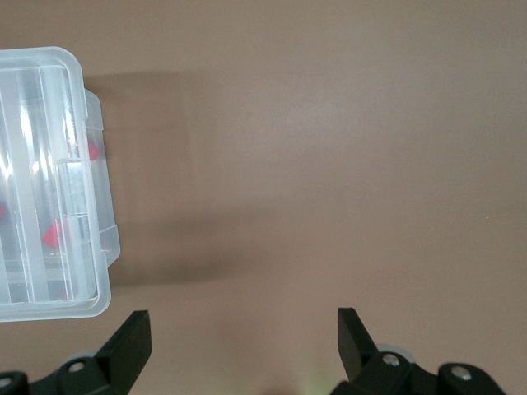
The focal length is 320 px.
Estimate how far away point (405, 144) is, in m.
0.616
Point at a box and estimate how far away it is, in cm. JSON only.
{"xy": [59, 238], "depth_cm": 48.6}
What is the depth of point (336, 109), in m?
0.609
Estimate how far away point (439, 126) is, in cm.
61.1
